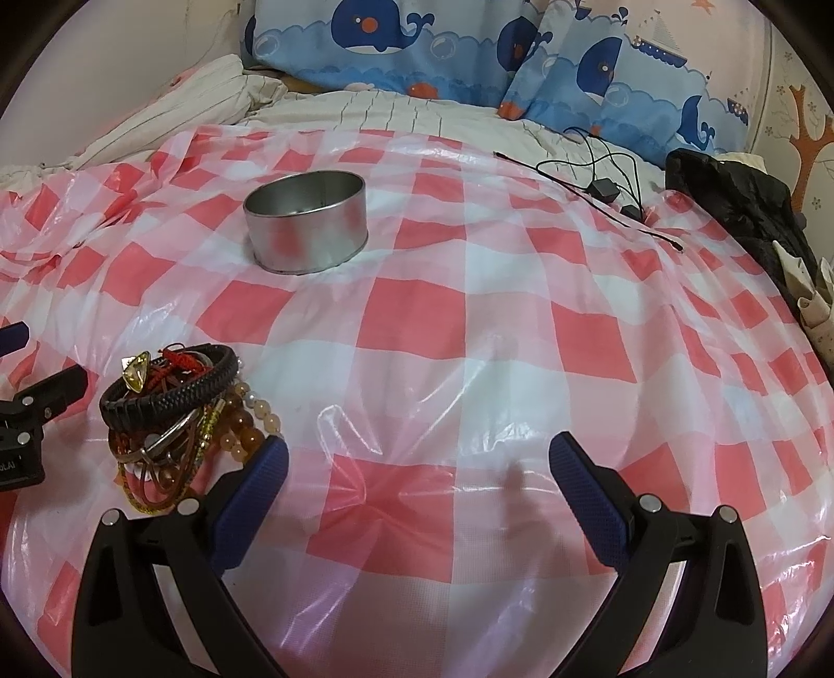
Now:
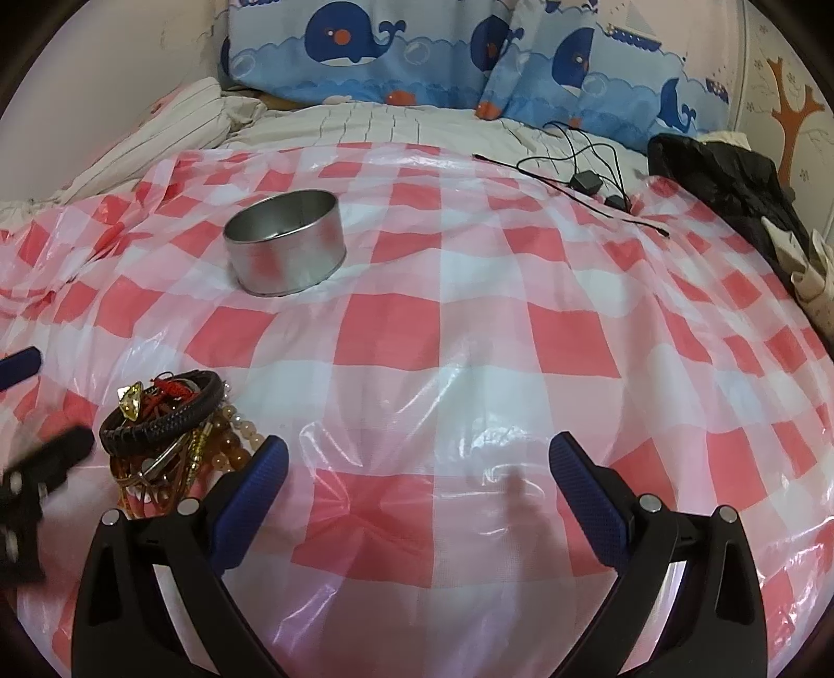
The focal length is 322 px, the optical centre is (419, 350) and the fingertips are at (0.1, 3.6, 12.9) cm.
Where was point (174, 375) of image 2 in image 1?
[185, 347]
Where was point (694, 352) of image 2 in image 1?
[705, 365]
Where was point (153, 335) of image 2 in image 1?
[163, 305]
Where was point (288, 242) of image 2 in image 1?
[312, 220]
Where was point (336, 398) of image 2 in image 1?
[357, 383]
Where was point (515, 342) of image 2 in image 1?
[540, 340]
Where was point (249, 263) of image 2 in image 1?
[269, 238]
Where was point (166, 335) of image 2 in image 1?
[176, 305]
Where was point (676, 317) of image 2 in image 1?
[689, 329]
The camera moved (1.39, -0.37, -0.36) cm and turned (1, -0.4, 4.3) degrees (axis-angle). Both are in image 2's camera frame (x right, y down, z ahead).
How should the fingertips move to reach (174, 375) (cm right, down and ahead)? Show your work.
In image 1: (185, 347)
Lens distortion: too large to triangulate
Depth by eye ≈ 14.5 cm
Right of the camera ≈ -14.1 cm
Down from the camera ≈ 1.5 cm
From the fingertips = (right, down, depth) − fingertips = (-14.1, 1.5, 14.5) − (0.1, 3.6, 12.9) = (-14.2, -2.1, 1.6) cm
Would the fingertips close on that exact spot? no
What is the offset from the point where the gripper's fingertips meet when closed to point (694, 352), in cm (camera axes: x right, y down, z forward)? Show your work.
In image 1: (705, 365)
Lens distortion: too large to triangulate
Depth by eye ≈ 16.9 cm
Right of the camera ≈ 20.0 cm
Down from the camera ≈ 0.2 cm
From the fingertips = (right, down, depth) − fingertips = (20.0, 0.2, 16.9) − (0.1, 3.6, 12.9) = (19.9, -3.4, 4.0) cm
Would the fingertips close on that exact spot? no
